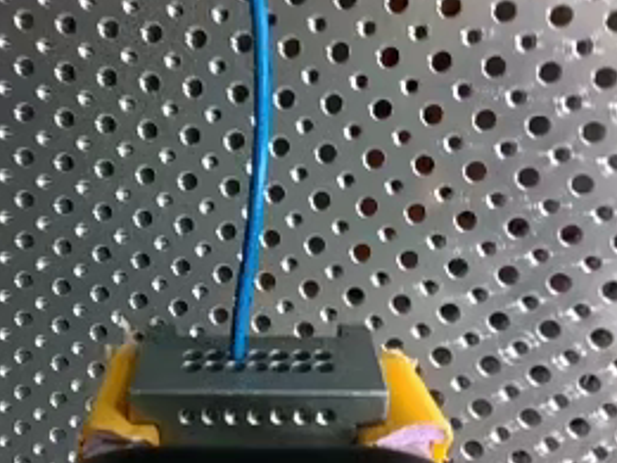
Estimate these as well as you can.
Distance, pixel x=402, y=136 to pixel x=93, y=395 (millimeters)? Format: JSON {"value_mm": 195}
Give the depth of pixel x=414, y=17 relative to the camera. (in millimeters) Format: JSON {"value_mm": 289}
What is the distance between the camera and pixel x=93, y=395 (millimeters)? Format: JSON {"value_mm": 347}
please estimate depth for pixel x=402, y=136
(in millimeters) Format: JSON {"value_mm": 304}
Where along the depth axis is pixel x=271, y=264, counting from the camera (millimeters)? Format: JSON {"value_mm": 319}
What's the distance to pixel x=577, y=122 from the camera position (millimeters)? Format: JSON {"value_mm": 288}
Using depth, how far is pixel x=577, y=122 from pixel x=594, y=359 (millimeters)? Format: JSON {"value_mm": 98}
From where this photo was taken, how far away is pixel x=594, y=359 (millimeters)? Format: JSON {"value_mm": 306}
